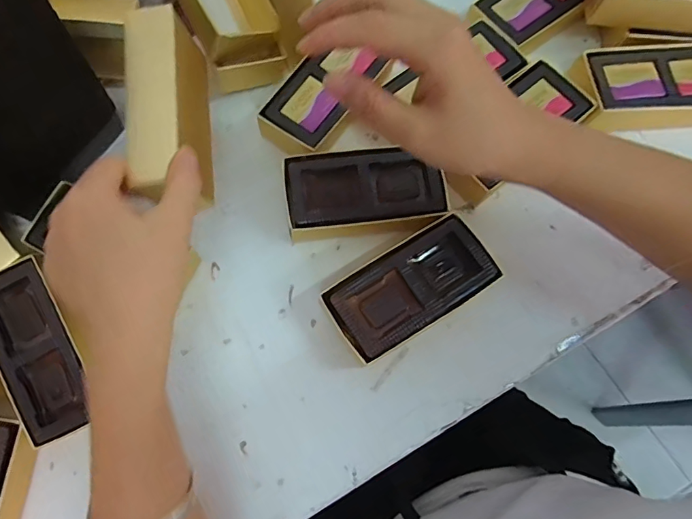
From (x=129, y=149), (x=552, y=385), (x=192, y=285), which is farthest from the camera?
(x=552, y=385)

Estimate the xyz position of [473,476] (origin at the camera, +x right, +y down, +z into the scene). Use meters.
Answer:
(0.115, 0.201, 0.449)

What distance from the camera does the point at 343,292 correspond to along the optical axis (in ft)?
1.061

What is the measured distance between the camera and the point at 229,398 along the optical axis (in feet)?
1.059

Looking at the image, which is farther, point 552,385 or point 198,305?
point 552,385

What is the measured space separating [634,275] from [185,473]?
34.4 centimetres

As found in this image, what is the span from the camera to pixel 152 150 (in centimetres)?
26.0

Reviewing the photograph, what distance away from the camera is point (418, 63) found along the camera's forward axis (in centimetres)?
22.5

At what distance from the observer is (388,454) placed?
0.323 meters

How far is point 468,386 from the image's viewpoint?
13.48 inches

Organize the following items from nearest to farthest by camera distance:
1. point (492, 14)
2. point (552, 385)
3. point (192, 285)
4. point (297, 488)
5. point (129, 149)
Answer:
point (129, 149)
point (297, 488)
point (192, 285)
point (492, 14)
point (552, 385)

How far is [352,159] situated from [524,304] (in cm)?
16.6

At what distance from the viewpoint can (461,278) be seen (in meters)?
0.332

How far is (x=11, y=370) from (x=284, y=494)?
7.72 inches

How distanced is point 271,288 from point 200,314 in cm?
5.6

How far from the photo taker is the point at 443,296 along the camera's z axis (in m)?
0.329

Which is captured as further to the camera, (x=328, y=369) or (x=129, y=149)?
(x=328, y=369)

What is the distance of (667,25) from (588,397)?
2.857ft

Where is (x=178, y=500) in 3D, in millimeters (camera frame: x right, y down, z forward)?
(-89, 128, 237)

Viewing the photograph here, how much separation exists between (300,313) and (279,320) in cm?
1.7

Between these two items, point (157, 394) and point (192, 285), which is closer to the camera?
point (157, 394)

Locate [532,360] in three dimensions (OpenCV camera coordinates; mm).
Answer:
(131, 73, 354)

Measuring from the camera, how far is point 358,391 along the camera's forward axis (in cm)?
33.3
